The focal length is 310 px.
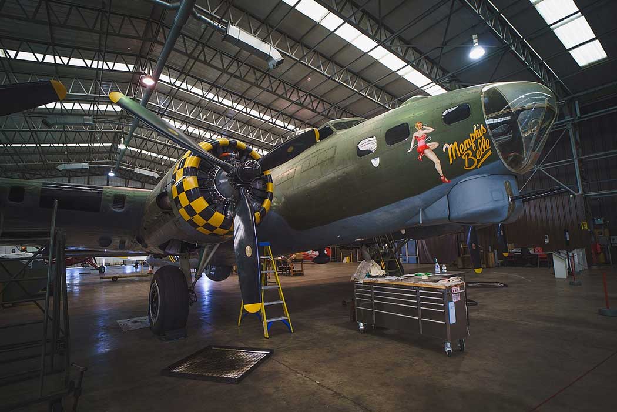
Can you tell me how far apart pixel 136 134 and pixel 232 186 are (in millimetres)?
27489

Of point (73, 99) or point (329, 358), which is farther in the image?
point (73, 99)

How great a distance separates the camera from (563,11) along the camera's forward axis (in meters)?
12.5

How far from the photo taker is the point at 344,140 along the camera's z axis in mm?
6027

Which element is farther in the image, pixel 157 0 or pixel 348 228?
pixel 157 0

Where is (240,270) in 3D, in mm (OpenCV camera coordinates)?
(-1004, 948, 4480)

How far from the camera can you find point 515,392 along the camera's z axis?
3125 mm

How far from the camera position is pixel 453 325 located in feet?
14.2

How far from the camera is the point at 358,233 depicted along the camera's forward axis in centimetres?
615

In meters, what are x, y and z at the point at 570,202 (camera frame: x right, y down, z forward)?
(17.77, -0.24, 20.69)

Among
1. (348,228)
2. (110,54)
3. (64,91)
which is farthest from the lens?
(110,54)

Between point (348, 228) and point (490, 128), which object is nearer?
point (490, 128)

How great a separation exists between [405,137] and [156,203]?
4.64 m

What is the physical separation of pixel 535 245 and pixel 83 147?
42127 mm

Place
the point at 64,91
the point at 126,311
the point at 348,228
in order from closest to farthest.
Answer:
the point at 64,91 → the point at 348,228 → the point at 126,311

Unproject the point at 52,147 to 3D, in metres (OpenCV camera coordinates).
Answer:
(-25.38, -5.76, 30.23)

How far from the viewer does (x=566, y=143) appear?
72.5 feet

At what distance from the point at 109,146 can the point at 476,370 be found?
39.0 meters

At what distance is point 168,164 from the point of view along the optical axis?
3769 centimetres

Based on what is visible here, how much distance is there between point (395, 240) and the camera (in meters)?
9.93

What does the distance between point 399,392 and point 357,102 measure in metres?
19.3

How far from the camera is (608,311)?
6.17m

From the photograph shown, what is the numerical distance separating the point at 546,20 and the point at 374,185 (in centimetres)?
1404
